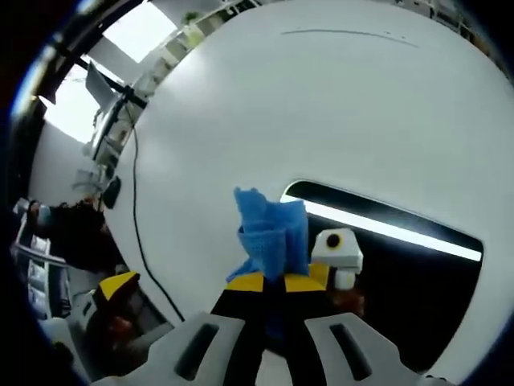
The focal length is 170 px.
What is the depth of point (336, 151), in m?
0.14
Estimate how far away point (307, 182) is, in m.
0.14
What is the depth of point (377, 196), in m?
0.12
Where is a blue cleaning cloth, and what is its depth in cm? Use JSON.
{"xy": [271, 233], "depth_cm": 9.7}
